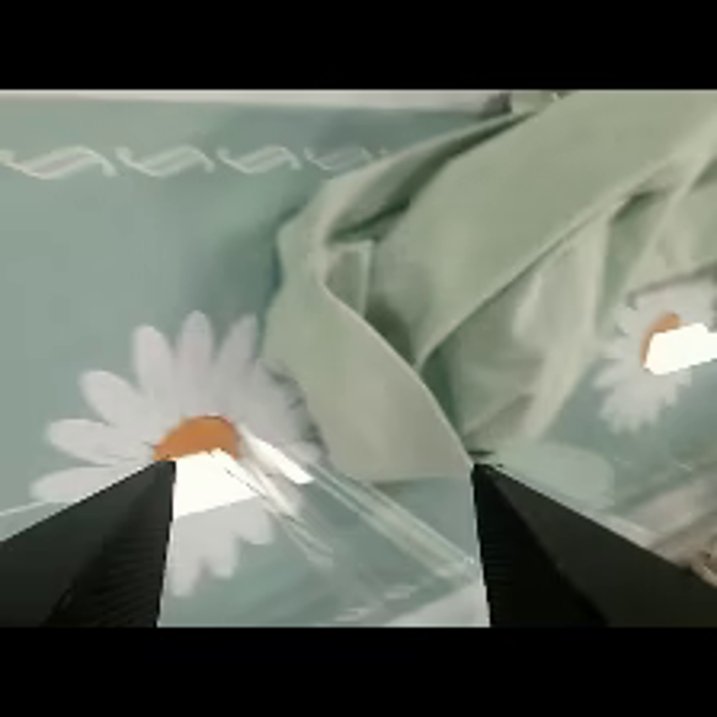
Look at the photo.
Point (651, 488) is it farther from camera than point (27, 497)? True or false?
true

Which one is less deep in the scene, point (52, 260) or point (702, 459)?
point (52, 260)

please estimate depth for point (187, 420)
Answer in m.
0.279 meters

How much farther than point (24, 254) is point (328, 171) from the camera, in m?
0.055 meters

